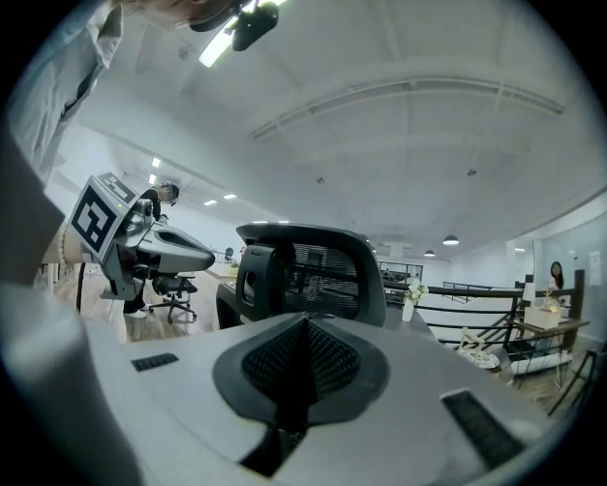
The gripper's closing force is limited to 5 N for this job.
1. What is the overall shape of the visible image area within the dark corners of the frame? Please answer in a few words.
Roughly circular
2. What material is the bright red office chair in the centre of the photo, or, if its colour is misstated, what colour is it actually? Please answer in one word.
Black
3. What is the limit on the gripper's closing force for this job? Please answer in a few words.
5 N
4. Determine whether the spot at pixel (378,201) is positioned farther from the camera than the spot at pixel (395,168). Reply YES or NO.
YES
5. Is the spot at pixel (239,292) further back in the scene than the spot at pixel (261,179)? Reply YES or NO.
NO
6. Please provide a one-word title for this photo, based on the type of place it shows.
Office
7. Out of the spot at pixel (233,179) and the white vase at (410,306), which one is the farther away?
the spot at pixel (233,179)
